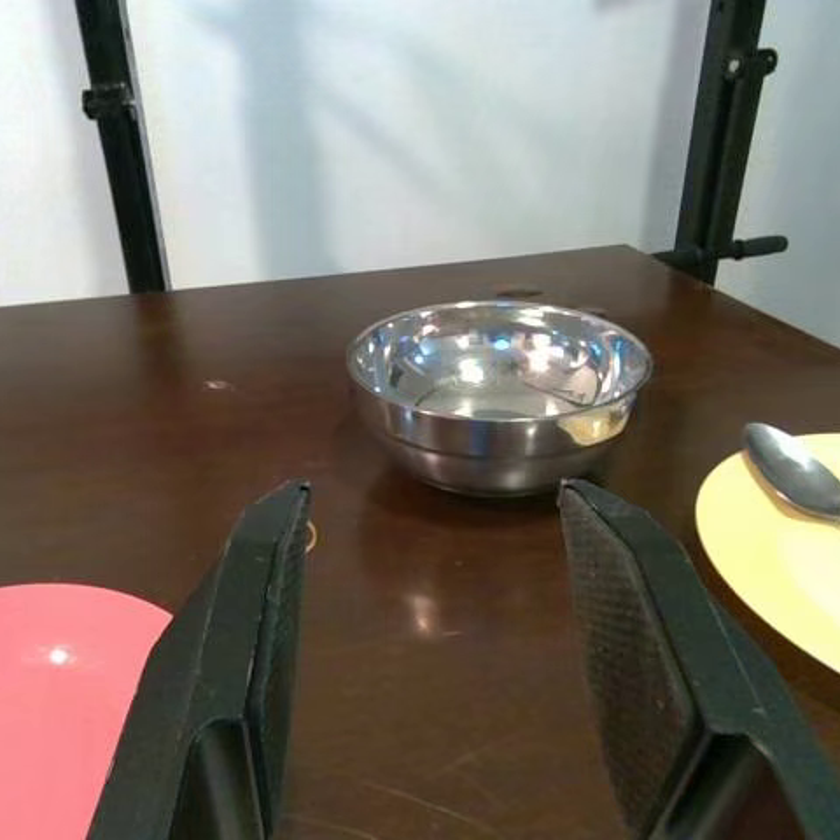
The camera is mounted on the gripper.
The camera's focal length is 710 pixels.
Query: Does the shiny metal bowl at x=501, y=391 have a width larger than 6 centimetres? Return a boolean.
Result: true
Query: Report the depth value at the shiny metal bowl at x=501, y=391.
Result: 41.5 centimetres
